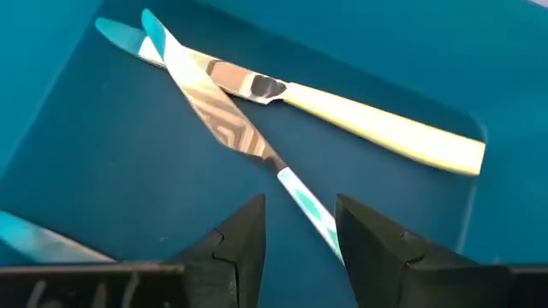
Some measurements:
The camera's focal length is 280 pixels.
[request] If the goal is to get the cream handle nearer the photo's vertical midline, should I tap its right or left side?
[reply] Right.
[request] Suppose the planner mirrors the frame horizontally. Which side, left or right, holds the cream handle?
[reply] Left.
